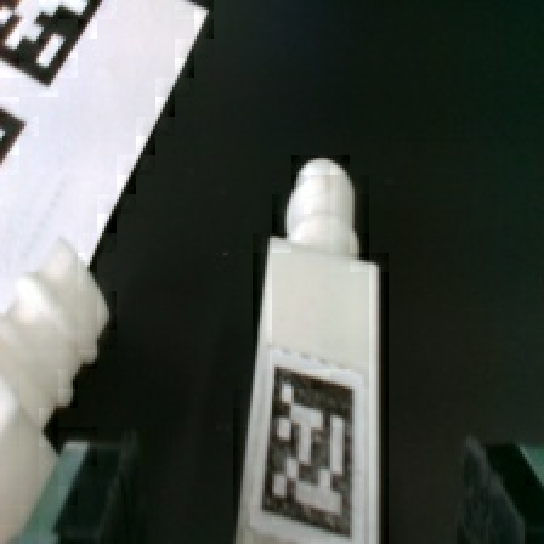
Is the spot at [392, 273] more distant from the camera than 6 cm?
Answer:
yes
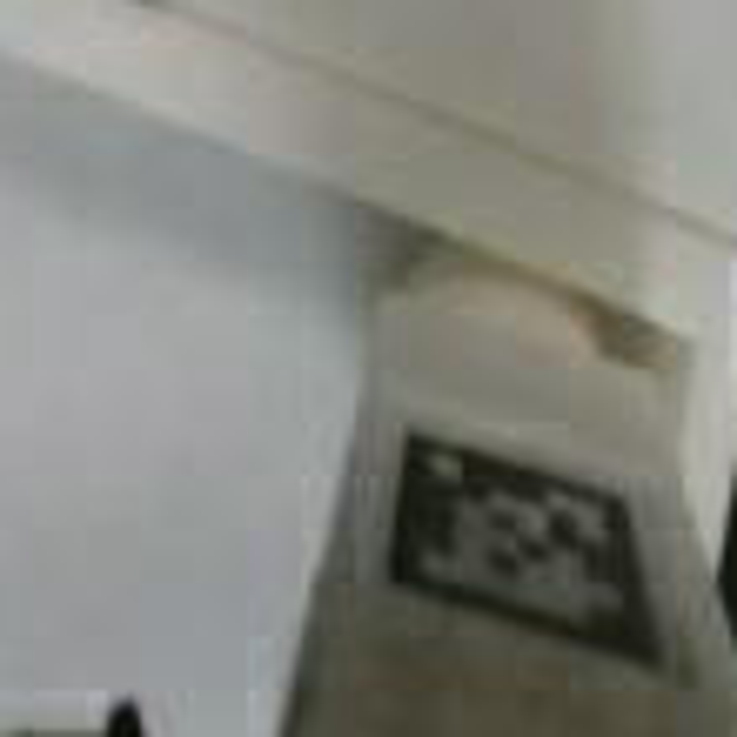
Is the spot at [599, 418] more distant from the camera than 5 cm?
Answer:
yes
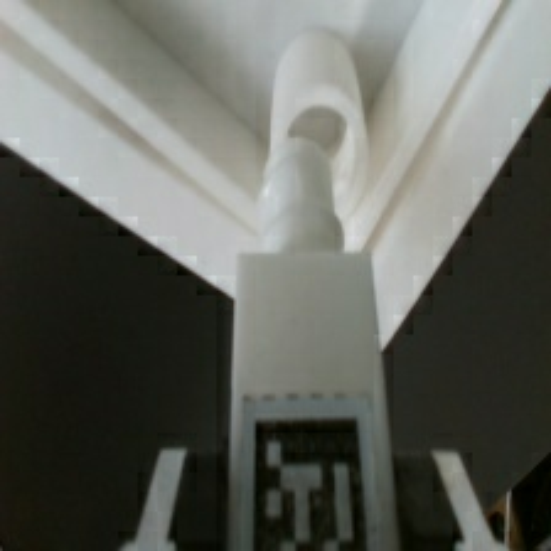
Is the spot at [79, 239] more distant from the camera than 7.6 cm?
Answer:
yes
